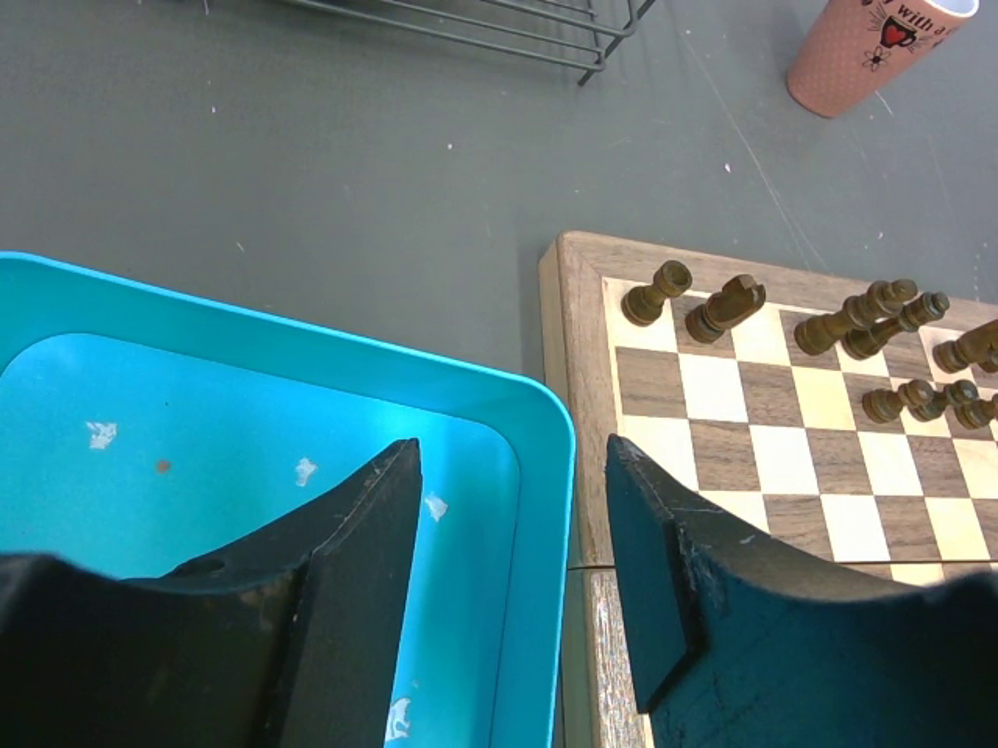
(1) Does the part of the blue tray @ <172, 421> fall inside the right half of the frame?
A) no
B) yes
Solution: A) no
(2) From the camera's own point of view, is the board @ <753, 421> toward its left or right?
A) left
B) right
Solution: B) right
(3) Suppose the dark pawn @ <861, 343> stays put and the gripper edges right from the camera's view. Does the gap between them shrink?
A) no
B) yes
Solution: B) yes
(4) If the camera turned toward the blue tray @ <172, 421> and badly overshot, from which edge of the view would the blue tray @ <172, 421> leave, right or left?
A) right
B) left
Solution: A) right
